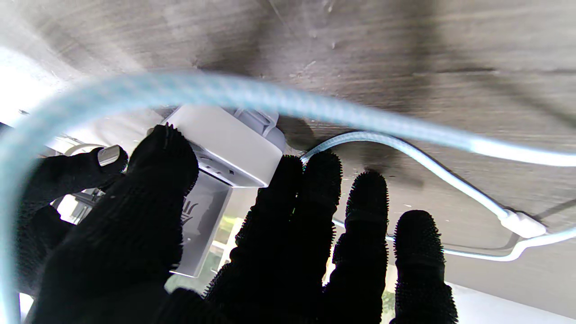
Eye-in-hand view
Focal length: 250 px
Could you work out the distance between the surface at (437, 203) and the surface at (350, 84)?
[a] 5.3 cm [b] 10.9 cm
b
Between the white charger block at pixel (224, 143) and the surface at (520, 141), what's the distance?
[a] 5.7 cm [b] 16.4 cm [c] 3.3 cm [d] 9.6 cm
d
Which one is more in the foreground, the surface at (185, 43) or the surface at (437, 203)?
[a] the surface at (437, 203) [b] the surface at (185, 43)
b
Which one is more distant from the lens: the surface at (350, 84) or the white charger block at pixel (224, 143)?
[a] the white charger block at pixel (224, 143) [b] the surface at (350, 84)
a
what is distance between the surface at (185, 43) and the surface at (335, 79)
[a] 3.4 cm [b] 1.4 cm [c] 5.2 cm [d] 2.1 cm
c
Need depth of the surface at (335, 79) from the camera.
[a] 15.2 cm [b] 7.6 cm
b
